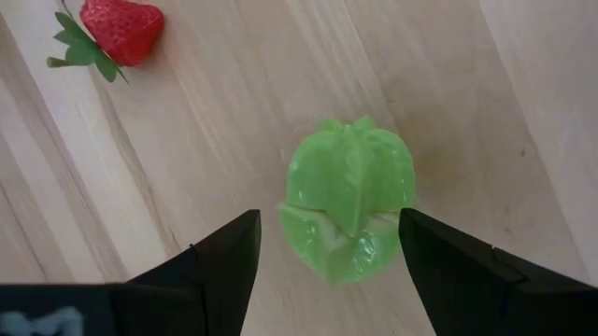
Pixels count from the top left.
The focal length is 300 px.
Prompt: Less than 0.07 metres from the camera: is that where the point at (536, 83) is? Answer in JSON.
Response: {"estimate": false}

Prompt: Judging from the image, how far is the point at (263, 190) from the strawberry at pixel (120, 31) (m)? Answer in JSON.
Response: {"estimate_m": 0.102}

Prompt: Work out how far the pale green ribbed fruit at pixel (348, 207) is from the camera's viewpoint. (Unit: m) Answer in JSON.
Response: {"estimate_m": 0.104}

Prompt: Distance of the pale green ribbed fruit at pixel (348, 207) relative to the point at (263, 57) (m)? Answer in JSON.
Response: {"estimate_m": 0.088}

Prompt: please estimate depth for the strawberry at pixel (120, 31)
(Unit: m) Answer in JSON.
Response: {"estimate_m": 0.140}

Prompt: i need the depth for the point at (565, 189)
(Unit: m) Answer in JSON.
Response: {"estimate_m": 0.123}

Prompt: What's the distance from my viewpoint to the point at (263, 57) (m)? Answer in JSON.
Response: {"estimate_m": 0.147}

